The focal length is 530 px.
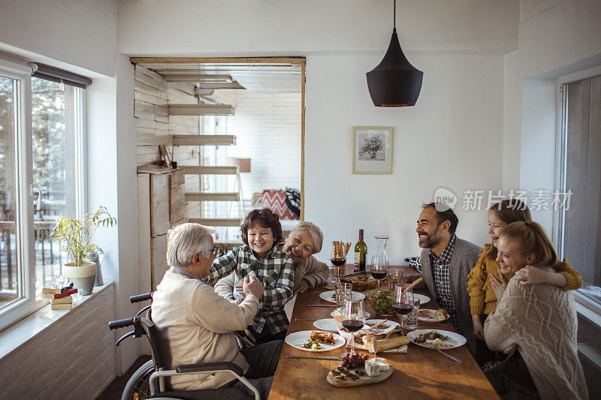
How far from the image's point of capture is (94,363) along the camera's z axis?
12.5 ft

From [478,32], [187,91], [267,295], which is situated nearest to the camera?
[267,295]

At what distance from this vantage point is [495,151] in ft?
13.8

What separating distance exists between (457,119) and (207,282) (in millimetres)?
2387

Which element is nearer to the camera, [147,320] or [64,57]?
[147,320]

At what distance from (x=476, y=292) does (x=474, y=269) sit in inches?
4.8

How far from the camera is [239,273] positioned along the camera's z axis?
307 centimetres

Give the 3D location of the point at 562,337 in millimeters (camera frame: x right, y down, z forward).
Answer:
(1138, 598, 2309)

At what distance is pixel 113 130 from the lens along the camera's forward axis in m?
4.11

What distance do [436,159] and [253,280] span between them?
219 cm

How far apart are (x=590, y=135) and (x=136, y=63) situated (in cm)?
347

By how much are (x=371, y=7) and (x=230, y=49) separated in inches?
44.5

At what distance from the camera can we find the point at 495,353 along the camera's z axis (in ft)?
9.63

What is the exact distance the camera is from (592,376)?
3.11m

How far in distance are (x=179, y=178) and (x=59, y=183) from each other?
158 cm

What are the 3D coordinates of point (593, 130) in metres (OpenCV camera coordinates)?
(1.95, -0.46, 3.53)

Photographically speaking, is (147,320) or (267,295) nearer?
(147,320)

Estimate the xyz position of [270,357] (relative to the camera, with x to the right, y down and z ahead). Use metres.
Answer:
(-0.16, 0.84, 2.81)

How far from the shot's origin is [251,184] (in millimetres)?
9898

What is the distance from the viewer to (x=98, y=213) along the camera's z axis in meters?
3.91

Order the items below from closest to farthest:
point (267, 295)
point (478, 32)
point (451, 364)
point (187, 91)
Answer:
point (451, 364), point (267, 295), point (478, 32), point (187, 91)

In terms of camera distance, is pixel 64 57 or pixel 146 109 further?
pixel 146 109

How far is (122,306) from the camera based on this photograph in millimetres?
4246
